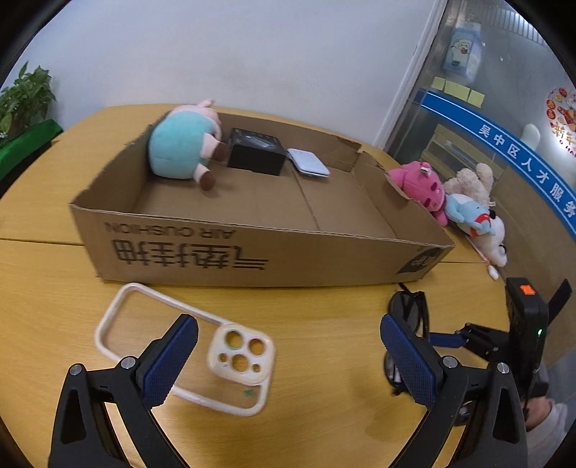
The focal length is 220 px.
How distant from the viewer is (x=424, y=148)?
842 millimetres

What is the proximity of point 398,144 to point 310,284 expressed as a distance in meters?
1.107

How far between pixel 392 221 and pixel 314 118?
71.1cm

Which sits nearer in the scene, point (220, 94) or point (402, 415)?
point (402, 415)

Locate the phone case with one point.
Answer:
(249, 345)

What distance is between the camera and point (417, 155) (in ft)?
2.932

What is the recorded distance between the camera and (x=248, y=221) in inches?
10.67

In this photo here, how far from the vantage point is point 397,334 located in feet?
0.286

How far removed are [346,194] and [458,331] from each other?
0.313 metres

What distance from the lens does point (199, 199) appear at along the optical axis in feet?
0.889

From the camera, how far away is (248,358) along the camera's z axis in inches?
6.09

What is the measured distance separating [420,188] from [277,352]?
0.537 m

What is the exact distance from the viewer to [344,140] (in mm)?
461

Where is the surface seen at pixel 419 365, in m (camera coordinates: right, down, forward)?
(0.050, 0.044, 0.065)

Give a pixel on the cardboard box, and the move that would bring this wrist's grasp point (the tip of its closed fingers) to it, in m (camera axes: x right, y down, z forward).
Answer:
(252, 252), offset (-0.027, -0.033, 0.034)

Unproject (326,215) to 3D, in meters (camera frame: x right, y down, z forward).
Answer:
(0.059, -0.052, 0.334)

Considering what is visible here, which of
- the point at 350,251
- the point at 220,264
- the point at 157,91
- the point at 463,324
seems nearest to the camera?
the point at 220,264

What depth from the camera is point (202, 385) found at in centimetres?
13.4

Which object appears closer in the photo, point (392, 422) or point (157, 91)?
point (392, 422)
